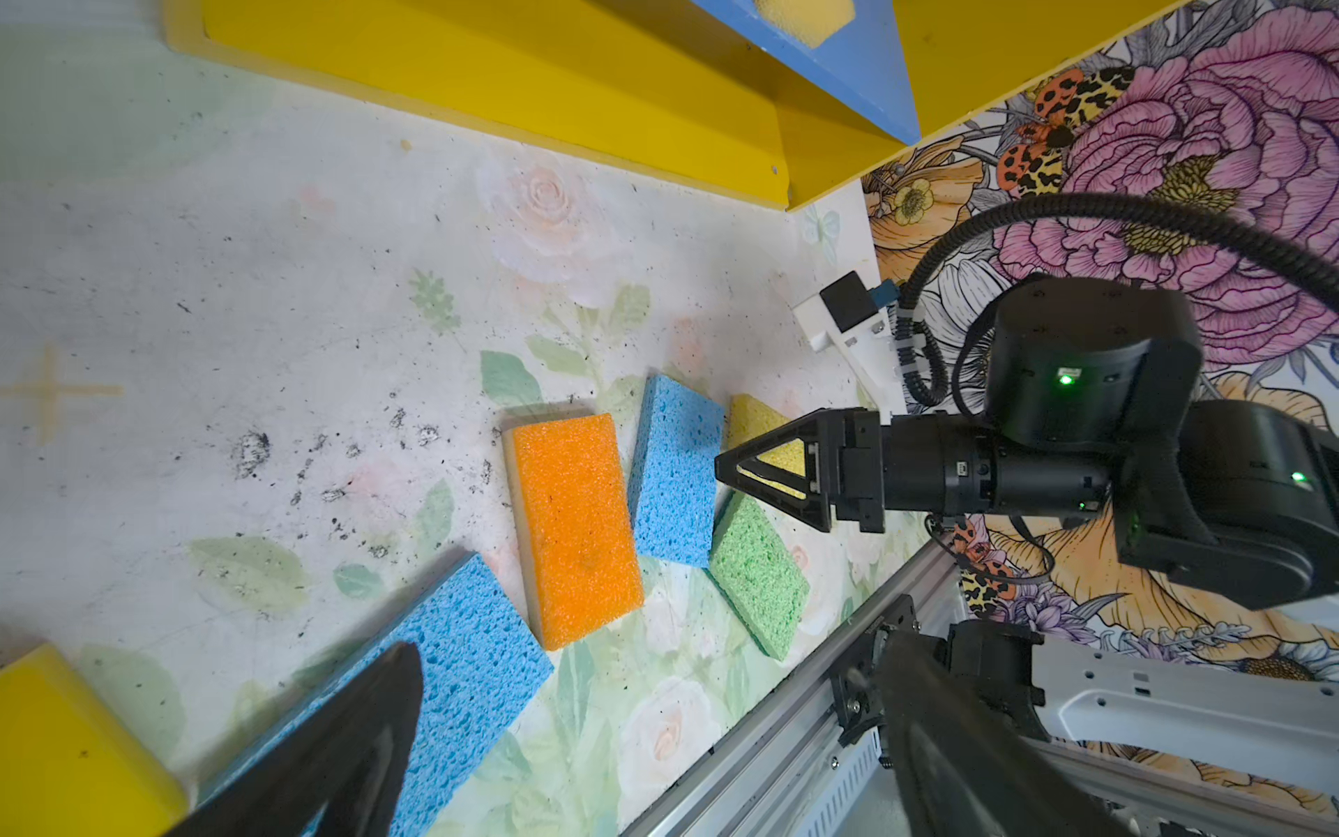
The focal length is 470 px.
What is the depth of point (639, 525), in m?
0.313
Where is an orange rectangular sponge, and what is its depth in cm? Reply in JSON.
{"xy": [565, 472], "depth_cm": 27.6}
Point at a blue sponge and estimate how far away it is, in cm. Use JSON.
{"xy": [671, 483], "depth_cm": 33.9}
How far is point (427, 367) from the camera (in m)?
0.251
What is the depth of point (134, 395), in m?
0.178
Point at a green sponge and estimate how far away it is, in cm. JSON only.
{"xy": [760, 579], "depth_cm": 38.1}
